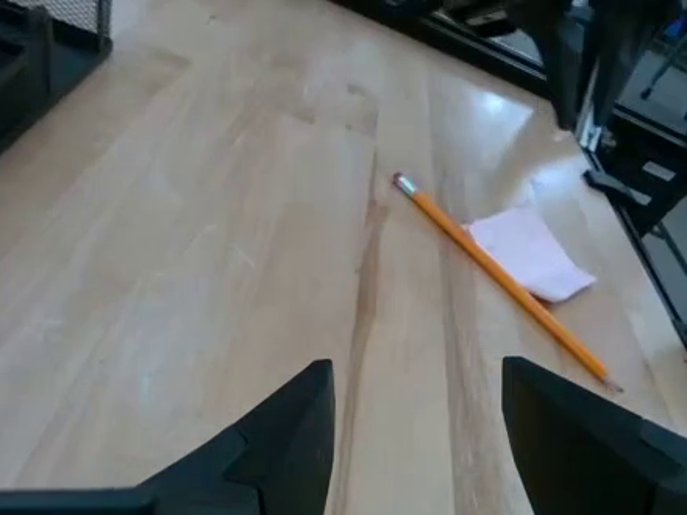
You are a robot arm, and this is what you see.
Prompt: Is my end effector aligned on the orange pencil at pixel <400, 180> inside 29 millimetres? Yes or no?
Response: yes

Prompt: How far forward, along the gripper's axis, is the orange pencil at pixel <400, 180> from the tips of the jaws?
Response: 239 millimetres

